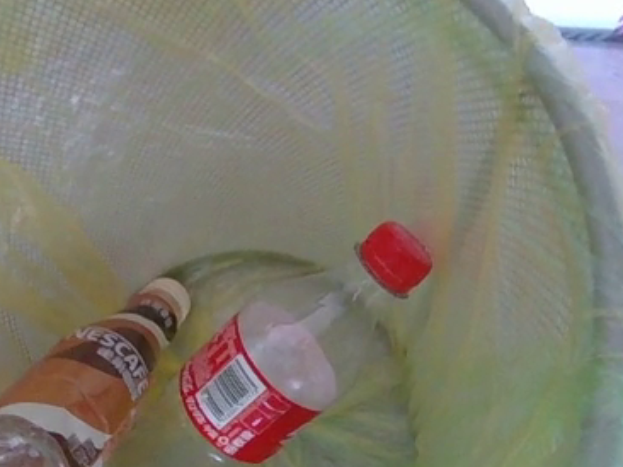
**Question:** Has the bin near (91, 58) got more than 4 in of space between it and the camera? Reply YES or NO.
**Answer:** YES.

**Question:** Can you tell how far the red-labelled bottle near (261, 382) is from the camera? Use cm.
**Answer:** It's roughly 29.4 cm from the lens.

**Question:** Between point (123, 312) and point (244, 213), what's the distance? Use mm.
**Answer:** roughly 90 mm

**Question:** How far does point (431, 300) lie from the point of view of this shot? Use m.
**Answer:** I'd estimate 0.305 m.

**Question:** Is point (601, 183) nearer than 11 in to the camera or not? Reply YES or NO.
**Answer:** YES.

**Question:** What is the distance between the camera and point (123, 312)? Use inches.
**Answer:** 15.0 in.

